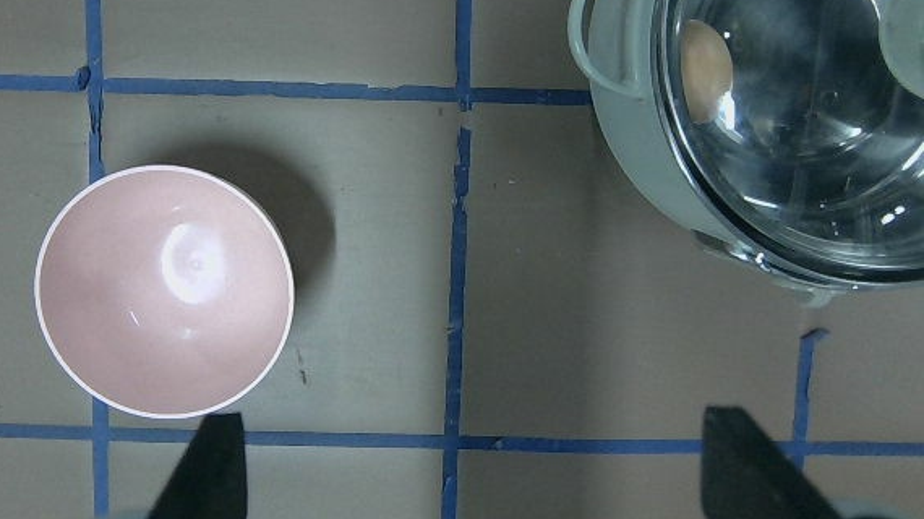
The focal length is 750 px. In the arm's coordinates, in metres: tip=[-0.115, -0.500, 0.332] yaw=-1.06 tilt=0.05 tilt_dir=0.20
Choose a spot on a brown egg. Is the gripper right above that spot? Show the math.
Brown egg: at (705, 59)
Where the gripper would land: (425, 214)
Error right in the picture ≈ 0.153 m
Error up in the picture ≈ 0.092 m
Picture right, in the arm's axes = (cos(yaw), sin(yaw)) = (cos(-1.06), sin(-1.06)) = (0.489, -0.872)
Picture up, in the arm's axes = (-sin(yaw), cos(yaw)) = (0.872, 0.489)
Move = error right × picture right + error up × picture up = 0.153 × (0.489, -0.872) + 0.092 × (0.872, 0.489) = (0.155, -0.088) m
Goal = tip + move = (-0.115, -0.500) + (0.155, -0.088) = (0.040, -0.588) m
Distance to move = √(0.155² + (-0.088)²) = 0.178 m
Lined up (within 0.02 m)? 0.178 ≥ 0.02, so no
